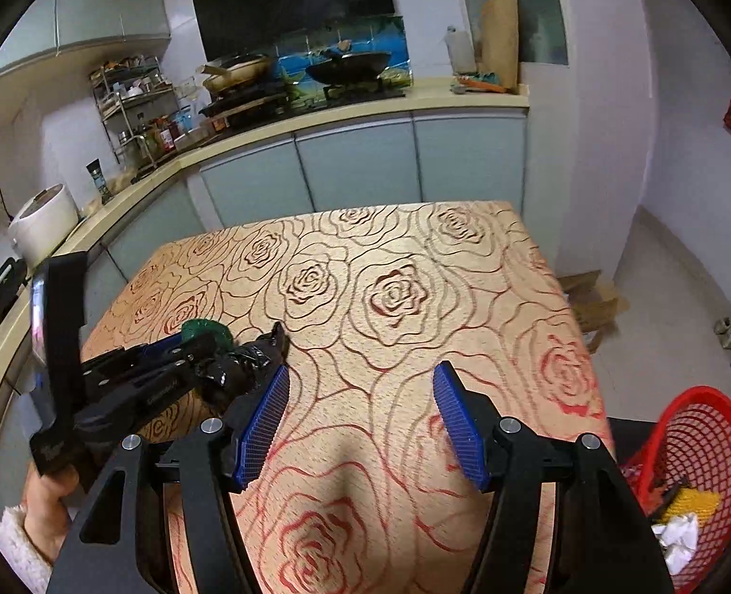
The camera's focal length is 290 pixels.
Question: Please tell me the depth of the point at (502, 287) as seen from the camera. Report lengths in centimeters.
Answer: Maybe 25.6 centimeters.

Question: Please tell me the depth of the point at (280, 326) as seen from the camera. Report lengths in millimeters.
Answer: It's about 248 millimeters away.

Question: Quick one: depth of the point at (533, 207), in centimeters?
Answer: It's roughly 84.8 centimeters from the lens.

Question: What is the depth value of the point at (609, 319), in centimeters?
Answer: The depth is 71.1 centimeters.

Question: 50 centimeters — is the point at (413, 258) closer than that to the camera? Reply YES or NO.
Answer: YES

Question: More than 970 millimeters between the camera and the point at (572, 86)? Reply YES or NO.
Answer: NO

